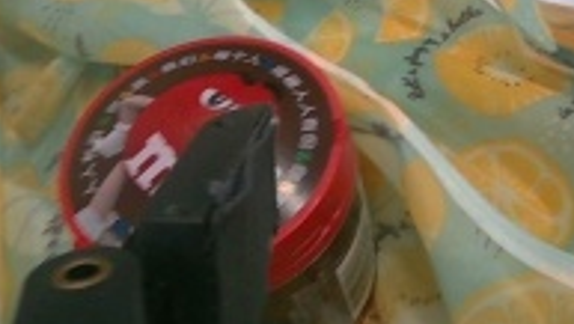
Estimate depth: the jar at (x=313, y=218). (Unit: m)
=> 0.132
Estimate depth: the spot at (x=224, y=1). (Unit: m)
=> 0.215
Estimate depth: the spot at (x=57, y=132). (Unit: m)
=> 0.235
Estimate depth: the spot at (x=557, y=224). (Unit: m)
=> 0.178
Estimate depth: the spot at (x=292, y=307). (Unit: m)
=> 0.150
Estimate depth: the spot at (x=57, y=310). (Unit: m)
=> 0.067
